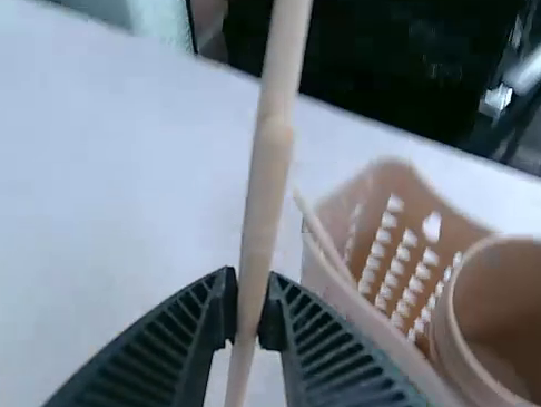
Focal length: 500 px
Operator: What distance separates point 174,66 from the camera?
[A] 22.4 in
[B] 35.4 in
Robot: [A]
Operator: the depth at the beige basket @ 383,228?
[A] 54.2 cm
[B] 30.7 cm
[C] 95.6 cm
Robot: [B]
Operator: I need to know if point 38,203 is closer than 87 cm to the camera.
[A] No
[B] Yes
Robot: [B]
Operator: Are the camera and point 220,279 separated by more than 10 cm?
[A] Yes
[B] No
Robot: [A]
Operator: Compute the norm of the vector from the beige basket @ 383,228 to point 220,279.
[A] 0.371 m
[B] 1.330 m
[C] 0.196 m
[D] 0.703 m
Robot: [C]
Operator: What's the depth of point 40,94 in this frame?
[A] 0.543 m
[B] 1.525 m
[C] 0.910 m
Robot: [A]
